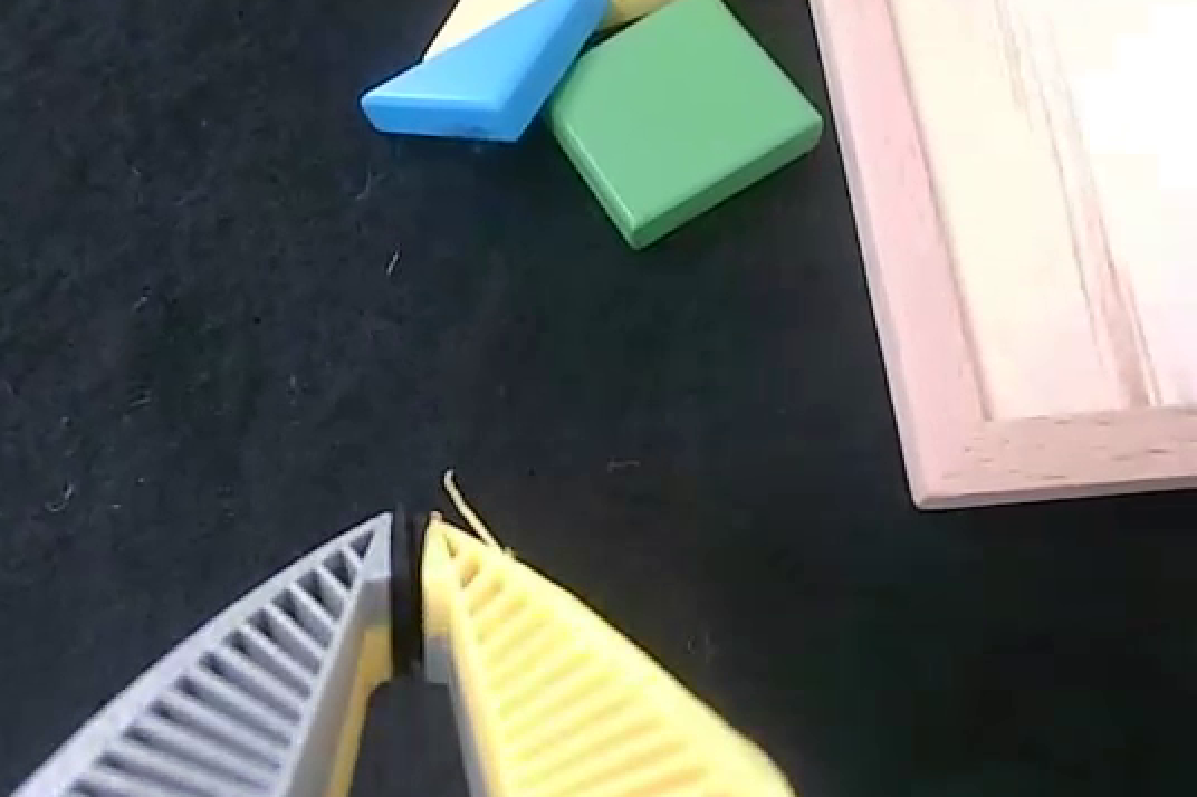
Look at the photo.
The smaller blue triangle @ [479, 90] lies at a distance from the green square @ [673, 114] of about 0.033 meters.
Measured across, the green square @ [673, 114] comes to 0.037 meters.
By my estimate, the green square @ [673, 114] is 0.172 meters from the camera.
